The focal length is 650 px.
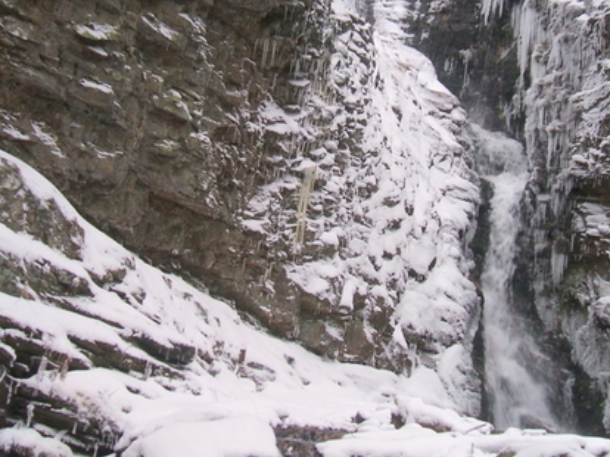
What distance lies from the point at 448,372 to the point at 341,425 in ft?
24.8

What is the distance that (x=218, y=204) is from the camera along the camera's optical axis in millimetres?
13270

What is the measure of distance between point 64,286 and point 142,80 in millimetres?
4676

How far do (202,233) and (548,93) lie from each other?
12457 millimetres

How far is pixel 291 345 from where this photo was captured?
1407 cm

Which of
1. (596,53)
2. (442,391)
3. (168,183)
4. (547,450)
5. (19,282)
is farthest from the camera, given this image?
(596,53)

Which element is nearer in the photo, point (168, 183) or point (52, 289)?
point (52, 289)

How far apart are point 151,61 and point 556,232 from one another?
41.8 feet

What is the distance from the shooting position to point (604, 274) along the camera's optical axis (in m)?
17.2

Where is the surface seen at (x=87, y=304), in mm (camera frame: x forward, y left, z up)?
(8933, 2998, -1042)

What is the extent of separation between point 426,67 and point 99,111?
15795 millimetres

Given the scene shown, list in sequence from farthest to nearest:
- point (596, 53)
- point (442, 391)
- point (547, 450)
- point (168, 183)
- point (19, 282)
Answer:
point (596, 53), point (442, 391), point (168, 183), point (19, 282), point (547, 450)

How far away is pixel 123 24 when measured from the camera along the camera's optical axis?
11.4 metres

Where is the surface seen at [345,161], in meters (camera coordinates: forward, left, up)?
(16.00, -1.00, 1.67)

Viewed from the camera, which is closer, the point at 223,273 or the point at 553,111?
the point at 223,273

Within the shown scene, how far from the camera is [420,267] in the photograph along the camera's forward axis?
57.9ft

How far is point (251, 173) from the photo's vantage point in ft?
46.6

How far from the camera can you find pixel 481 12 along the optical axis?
80.7 ft

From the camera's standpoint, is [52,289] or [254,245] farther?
[254,245]

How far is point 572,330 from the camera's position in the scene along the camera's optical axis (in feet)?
59.7

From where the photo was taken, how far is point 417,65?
78.3 ft

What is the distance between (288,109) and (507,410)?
30.9 feet

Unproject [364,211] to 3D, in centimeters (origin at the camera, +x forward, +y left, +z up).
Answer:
(1631, -150, 43)
